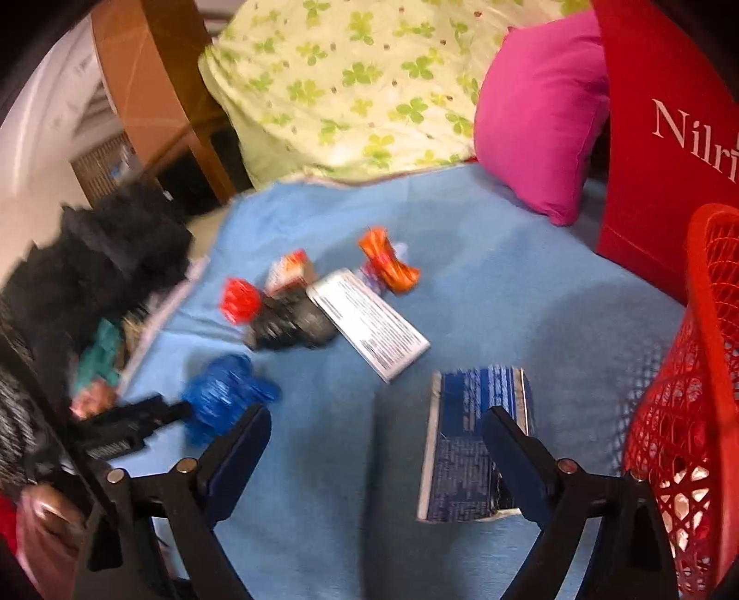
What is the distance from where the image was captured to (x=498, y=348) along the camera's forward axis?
0.21m

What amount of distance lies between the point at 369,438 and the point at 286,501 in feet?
0.27

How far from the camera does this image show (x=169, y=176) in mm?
818

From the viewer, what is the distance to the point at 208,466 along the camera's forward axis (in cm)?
6.6

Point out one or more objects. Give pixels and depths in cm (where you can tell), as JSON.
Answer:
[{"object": "red mesh basket", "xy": [707, 369]}, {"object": "red paper bag", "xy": [661, 139]}, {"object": "blue bag", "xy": [227, 393], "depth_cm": 21.6}, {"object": "dark blue box", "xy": [476, 443]}]

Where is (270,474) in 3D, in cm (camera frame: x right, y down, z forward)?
(-8.4, 12.1, 19.6)

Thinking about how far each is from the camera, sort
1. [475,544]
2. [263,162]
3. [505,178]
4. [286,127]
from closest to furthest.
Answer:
[475,544] < [505,178] < [286,127] < [263,162]

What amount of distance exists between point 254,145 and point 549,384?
117.1cm

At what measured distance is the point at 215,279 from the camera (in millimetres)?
541

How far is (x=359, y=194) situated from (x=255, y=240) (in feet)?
0.87

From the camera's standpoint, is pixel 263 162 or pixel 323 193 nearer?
pixel 323 193

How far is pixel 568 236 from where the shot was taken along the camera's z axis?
0.28 meters

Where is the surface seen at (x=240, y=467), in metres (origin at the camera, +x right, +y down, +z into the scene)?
(-0.044, 0.047, 0.078)

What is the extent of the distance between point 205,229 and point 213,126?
446mm

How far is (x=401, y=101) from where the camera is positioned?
0.66 m

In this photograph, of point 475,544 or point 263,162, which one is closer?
point 475,544

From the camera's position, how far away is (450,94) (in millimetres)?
612

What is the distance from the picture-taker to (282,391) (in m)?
0.26
